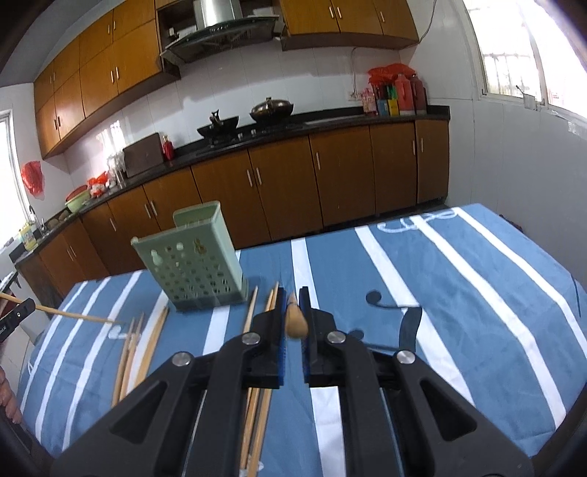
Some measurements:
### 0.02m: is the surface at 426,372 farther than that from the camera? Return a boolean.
True

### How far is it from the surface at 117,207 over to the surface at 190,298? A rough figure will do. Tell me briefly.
My estimate is 1.5m.

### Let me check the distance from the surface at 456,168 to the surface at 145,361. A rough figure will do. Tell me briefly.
Around 2.0m.

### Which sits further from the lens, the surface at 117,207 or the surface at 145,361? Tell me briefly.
Looks like the surface at 117,207.

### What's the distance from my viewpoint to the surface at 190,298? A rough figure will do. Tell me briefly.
0.3m.

